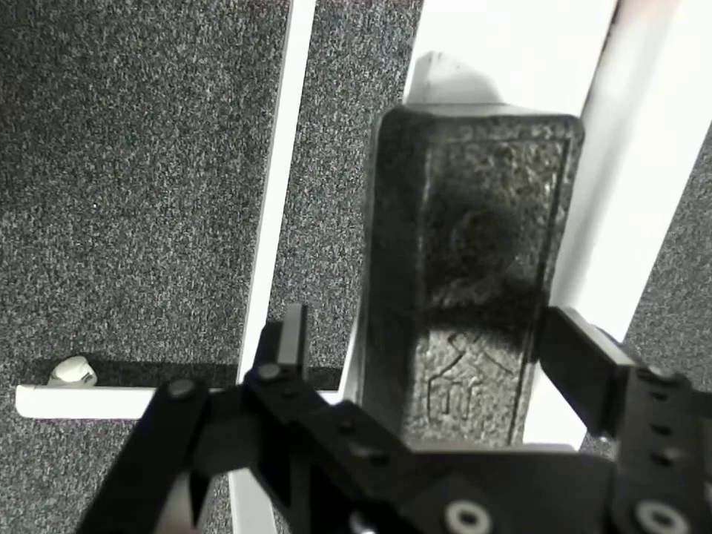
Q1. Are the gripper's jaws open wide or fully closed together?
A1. open wide

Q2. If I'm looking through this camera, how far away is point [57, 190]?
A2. 82.5 cm

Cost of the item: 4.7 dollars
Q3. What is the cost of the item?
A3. The item costs 4.7 dollars.

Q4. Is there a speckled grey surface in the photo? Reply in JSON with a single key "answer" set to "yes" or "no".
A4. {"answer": "yes"}

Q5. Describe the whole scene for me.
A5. A black gripper reaches in from the bottom of the view, with its jaws on either side of a dark oblong block that has a raised design on its face. White bars and panels lie around and behind the block. The background is a speckled grey surface that looks like carpet.

